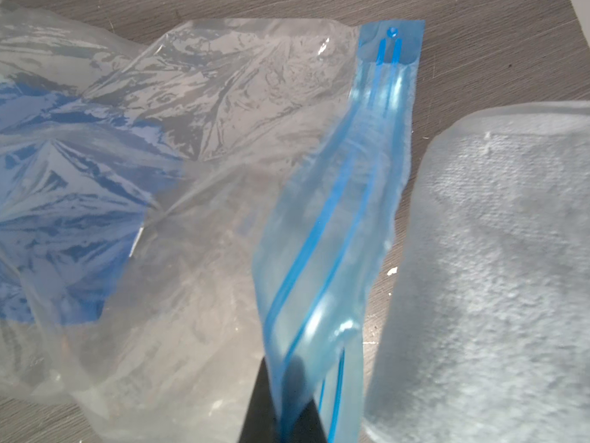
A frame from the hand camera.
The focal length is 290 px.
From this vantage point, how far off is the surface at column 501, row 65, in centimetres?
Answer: 36.9 cm
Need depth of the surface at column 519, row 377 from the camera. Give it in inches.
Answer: 4.0 in
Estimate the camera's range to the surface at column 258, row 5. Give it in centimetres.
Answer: 29.5 cm
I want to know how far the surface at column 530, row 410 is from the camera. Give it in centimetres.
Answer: 9.8 cm
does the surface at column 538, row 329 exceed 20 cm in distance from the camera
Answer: no
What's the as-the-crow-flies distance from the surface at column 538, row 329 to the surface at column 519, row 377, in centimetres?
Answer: 1.6 cm
